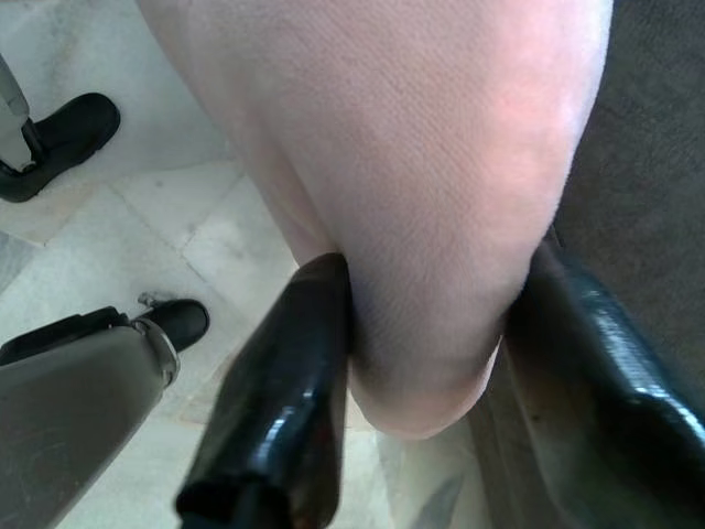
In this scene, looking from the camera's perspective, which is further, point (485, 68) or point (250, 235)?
point (250, 235)

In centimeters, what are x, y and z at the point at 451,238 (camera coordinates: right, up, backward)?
(1.4, 0.3, -6.6)

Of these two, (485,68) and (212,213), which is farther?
(212,213)

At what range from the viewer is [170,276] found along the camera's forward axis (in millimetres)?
634

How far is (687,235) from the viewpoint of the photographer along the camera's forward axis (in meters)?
0.30

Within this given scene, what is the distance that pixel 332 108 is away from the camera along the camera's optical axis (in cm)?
6.8

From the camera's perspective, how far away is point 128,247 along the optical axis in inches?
24.65

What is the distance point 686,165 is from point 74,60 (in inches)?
28.50

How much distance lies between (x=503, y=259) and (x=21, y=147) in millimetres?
647

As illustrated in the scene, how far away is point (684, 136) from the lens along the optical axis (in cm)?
29.3

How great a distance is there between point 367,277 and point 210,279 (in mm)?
606

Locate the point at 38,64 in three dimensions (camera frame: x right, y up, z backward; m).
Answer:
(-0.433, 0.268, -0.612)

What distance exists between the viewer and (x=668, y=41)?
0.955 feet

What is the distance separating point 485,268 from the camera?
0.218 feet

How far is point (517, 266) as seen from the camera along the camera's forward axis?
68 millimetres

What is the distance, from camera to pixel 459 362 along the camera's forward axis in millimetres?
78

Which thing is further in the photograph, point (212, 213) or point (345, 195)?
point (212, 213)

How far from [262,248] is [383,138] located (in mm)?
609

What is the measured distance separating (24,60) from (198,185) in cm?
28.2

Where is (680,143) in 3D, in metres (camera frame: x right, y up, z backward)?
(0.215, 0.076, -0.293)
